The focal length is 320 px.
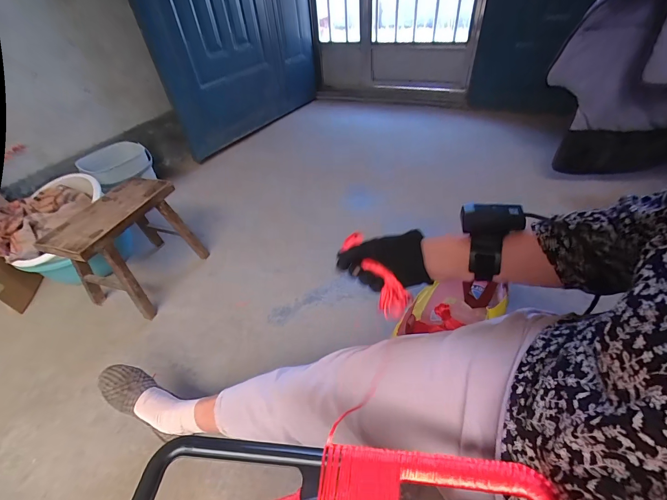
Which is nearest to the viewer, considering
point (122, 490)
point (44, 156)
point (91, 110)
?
point (122, 490)

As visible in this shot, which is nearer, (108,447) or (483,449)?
(483,449)

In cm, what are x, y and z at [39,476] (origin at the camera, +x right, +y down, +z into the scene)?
(-66.2, 51.0, 70.8)

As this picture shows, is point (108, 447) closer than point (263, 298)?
Yes

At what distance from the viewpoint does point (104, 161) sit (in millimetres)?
1303

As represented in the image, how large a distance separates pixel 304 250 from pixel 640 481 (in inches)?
38.37

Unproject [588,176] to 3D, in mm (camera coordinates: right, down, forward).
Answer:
(961, -278, 1188)

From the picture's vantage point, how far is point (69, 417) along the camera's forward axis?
2.645 ft

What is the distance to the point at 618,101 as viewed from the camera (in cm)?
108.1

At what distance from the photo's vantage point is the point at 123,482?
70.0cm

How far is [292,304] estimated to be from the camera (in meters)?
1.010

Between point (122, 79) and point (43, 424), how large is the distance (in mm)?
1377

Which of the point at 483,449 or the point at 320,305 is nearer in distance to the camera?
the point at 483,449

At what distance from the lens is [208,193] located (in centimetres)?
149.0

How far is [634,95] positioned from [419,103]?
3.207ft

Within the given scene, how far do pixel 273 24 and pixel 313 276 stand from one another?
65.92 inches

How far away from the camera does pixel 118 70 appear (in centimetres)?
137.7

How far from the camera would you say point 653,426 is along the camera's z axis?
166mm

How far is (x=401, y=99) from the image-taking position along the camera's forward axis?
1.817m

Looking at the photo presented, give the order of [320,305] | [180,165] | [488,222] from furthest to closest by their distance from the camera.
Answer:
[180,165]
[320,305]
[488,222]

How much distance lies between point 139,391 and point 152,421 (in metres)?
0.068

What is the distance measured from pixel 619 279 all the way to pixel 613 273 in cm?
1.0

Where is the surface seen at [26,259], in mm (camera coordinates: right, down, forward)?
(-975, 30, 1000)
